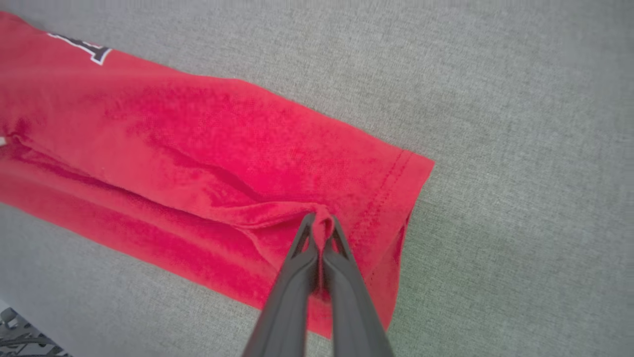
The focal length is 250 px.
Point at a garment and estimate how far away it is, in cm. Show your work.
Pixel: (175, 162)
Endpoints: (156, 264), (229, 79)
Size in pixels = sqrt((229 - 156)**2 + (264 - 79)**2) = 199 px
Physical size ~ 12.2 cm
Depth = focal length * physical size / size in pixels = 250 * 12.2 / 199 = 15.3 cm
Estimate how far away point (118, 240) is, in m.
0.156
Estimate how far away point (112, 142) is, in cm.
15.4
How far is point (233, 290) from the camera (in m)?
0.143
